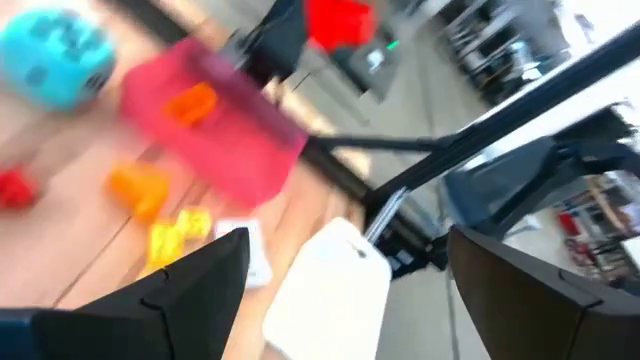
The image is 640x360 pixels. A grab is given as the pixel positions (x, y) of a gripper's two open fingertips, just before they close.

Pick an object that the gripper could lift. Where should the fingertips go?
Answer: [[130, 219], [195, 207]]

